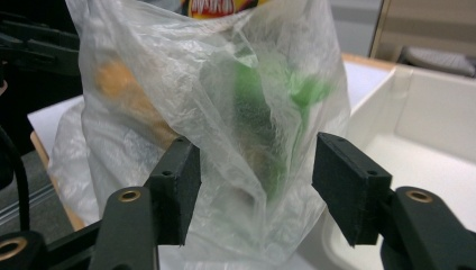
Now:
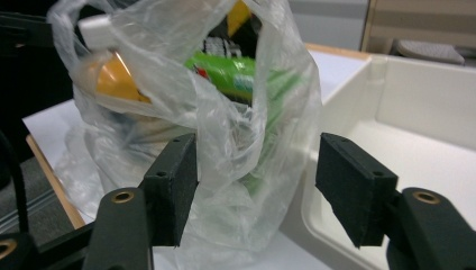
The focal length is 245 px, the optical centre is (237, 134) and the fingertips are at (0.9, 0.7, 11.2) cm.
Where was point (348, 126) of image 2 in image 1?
[367, 140]
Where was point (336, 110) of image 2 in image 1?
[357, 124]
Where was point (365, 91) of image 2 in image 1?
[387, 105]
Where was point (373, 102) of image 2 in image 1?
[393, 116]
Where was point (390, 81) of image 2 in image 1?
[412, 95]
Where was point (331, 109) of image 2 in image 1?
[354, 122]
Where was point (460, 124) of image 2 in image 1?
out of view
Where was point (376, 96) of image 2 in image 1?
[397, 110]
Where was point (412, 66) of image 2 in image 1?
[436, 81]
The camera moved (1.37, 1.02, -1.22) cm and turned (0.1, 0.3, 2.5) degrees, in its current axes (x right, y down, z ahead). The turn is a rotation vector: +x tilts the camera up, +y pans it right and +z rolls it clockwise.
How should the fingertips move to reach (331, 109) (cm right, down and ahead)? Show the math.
Match in image 1: (354, 122)
Lens distortion: small
With the camera's turn undone = (354, 122) rotated by (-0.1, -0.3, -2.5) degrees = (352, 117)
Parallax in x = 352 - 331 = 21 px
Pixels from centre = 352 - 237 = 115 px
Depth = (focal length * move right - pixels from centre * move ahead) / parallax = (245 * 1.37 - 115 * (-1.22)) / 21 = (335.65 - (-140.3)) / 21 = 475.95 / 21 = 22.7 cm
Right of the camera = (x - centre x) * depth / focal length = (331 - 237) * 22.7 / 245 = 8.7 cm
Down from the camera = (y - centre y) * depth / focal length = (109 - 134) * 22.7 / 245 = -2.3 cm
From the fingertips = (right, down, depth) - fingertips = (8.7, -2.3, 22.7) - (0.9, 0.7, 11.2) = (7.8, -3.0, 11.5) cm
Is that point where the fingertips would close? no
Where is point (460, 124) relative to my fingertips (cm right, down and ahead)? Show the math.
Match in image 1: out of view, so can't triangulate
Depth by eye ~ 25.4 cm
Right of the camera ~ 23.4 cm
Down from the camera ~ -1.1 cm
From the fingertips = (right, down, depth) - fingertips = (23.4, -1.1, 25.4) - (0.9, 0.7, 11.2) = (22.5, -1.8, 14.2) cm
Is that point where the fingertips would close? no
